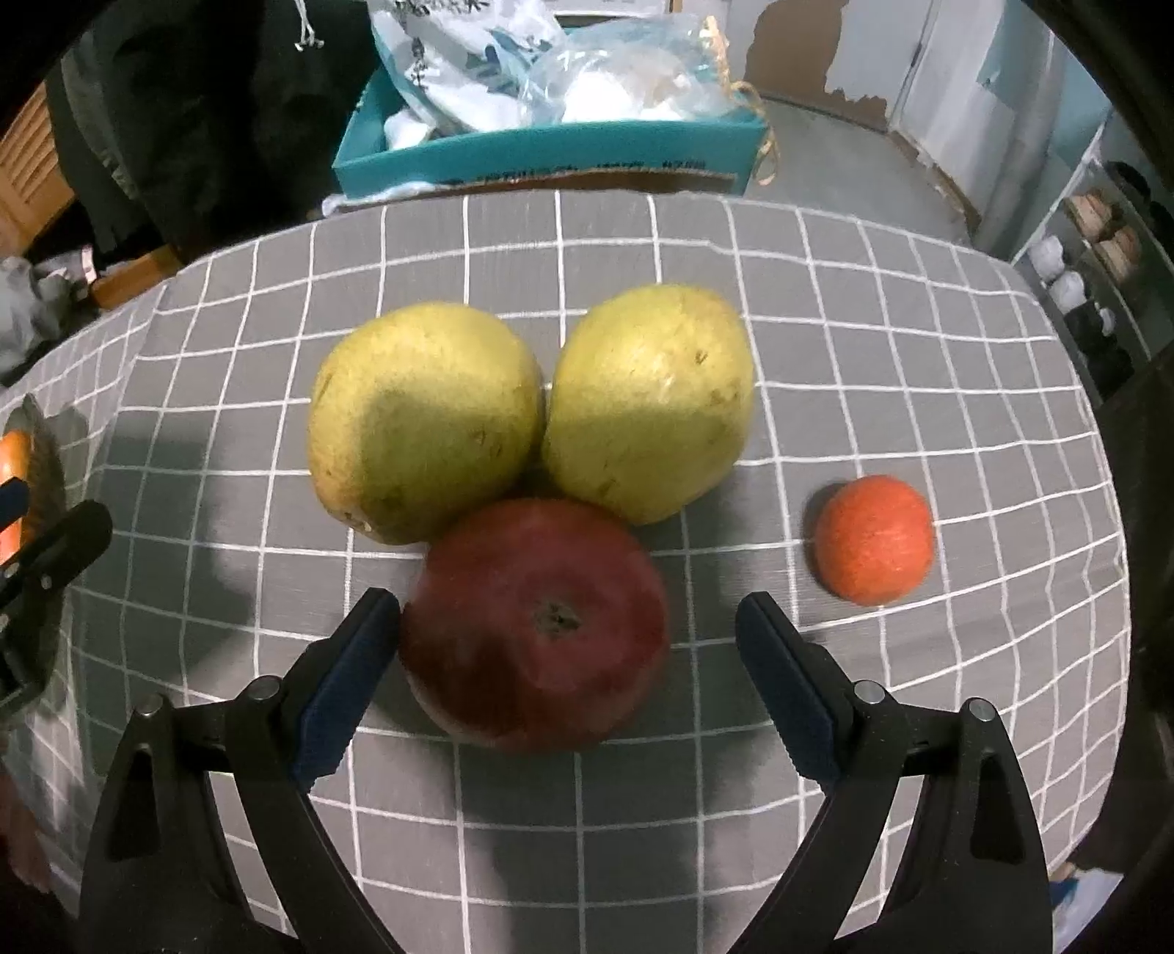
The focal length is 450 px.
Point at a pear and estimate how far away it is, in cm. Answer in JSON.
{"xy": [654, 376], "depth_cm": 10.8}
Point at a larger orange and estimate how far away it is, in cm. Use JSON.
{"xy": [874, 531], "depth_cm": 11.7}
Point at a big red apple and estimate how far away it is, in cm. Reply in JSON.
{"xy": [536, 614], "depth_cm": 9.0}
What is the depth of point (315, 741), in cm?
6.2
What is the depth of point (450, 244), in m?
0.176
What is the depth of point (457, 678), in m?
0.086
